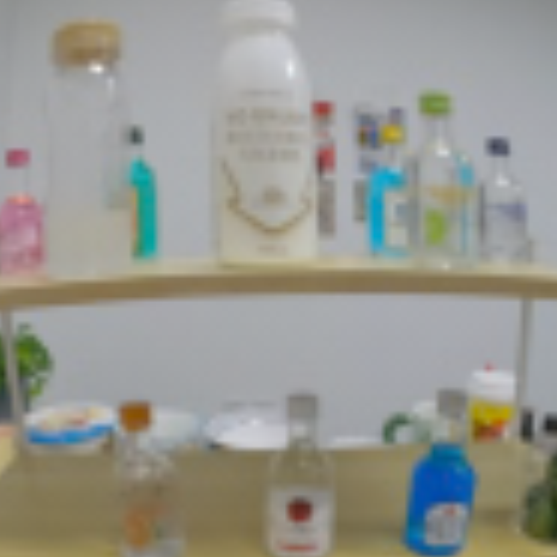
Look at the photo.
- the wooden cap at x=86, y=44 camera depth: 246 millimeters.
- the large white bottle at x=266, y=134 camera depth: 245 millimeters.
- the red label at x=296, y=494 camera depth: 262 millimeters.
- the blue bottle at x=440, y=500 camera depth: 268 millimeters.
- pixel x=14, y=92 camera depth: 1963 millimeters.
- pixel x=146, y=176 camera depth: 365 millimeters.
